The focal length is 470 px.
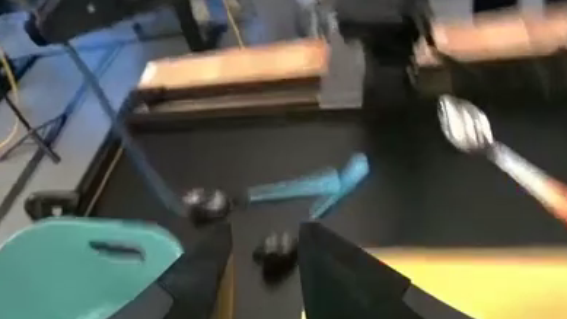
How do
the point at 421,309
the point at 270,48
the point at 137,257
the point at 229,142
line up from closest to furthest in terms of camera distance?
the point at 421,309 → the point at 137,257 → the point at 229,142 → the point at 270,48

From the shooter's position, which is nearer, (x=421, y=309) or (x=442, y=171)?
(x=421, y=309)

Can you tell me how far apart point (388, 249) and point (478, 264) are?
0.118 m

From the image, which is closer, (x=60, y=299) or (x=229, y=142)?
(x=60, y=299)

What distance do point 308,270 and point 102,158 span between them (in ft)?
1.843

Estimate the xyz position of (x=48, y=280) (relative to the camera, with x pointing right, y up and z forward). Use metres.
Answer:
(-0.208, -0.108, 0.394)

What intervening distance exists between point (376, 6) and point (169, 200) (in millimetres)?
304

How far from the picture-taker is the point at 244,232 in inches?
18.98

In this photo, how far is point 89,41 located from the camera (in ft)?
9.515

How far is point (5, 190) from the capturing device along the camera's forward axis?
2.005 meters

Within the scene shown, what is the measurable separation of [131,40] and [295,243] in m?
2.634

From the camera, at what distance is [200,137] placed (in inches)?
23.91

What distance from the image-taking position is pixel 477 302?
0.348 m

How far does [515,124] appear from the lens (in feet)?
1.682

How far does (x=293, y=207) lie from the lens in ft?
1.619

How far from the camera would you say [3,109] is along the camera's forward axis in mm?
2542

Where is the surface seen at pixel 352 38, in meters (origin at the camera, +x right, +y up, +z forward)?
(0.071, 0.130, 0.520)

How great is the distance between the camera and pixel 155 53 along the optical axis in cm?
260.1

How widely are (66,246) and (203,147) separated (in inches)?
9.41

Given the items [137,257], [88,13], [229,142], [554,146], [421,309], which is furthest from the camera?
[229,142]

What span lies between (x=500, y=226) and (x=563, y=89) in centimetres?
18.5

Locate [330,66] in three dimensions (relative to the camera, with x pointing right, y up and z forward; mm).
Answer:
(58, 120, 622)

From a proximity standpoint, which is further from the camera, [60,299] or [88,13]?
[60,299]
